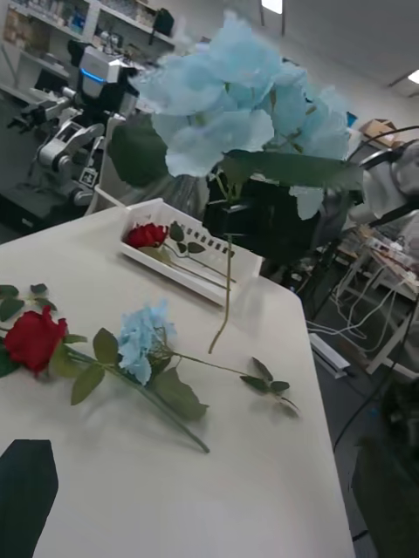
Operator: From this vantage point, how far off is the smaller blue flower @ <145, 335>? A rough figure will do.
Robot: about 51 cm
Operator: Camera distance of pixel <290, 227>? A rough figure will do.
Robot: about 30 cm
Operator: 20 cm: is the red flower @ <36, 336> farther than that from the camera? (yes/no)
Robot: yes
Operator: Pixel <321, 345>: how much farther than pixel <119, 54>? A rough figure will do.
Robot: about 57 cm
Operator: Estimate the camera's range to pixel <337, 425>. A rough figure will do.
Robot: about 195 cm
